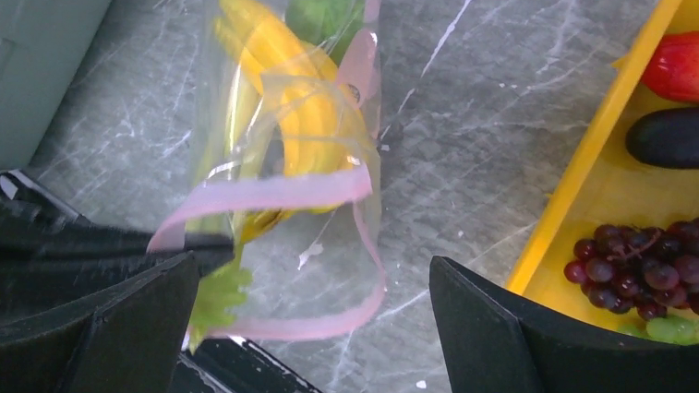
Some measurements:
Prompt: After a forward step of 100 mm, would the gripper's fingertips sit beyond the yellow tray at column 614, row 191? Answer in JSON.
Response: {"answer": false}

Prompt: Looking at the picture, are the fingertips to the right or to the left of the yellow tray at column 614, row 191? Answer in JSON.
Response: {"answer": "left"}

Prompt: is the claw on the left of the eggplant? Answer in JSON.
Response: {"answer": true}

